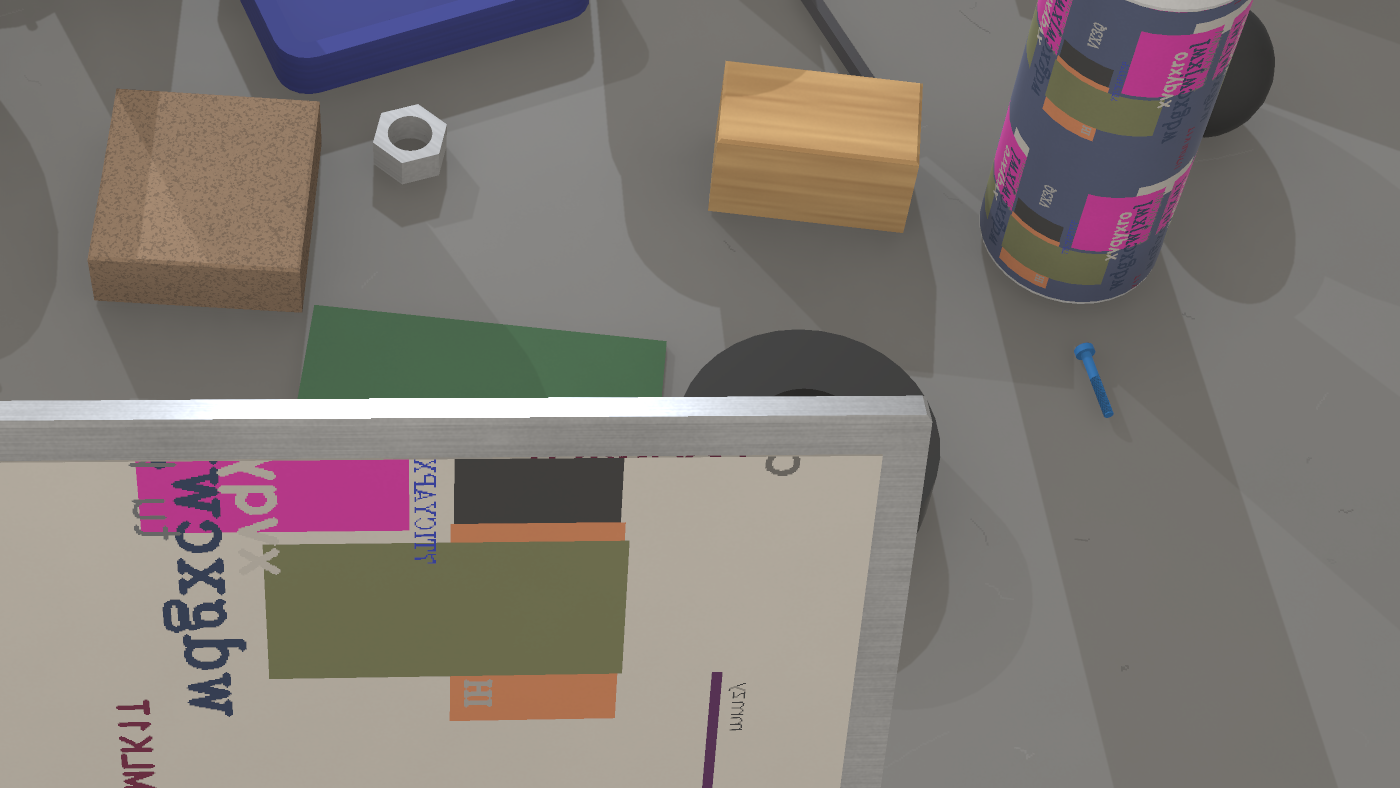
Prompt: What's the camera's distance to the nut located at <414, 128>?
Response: 80.5 cm

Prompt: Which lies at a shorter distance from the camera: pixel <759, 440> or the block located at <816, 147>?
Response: pixel <759, 440>

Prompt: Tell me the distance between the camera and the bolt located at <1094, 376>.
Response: 77.7 cm

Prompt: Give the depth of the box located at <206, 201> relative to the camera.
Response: 76.5 cm

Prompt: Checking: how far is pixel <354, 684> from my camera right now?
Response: 56.8 cm

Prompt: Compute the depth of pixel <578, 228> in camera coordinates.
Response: 79.6 cm

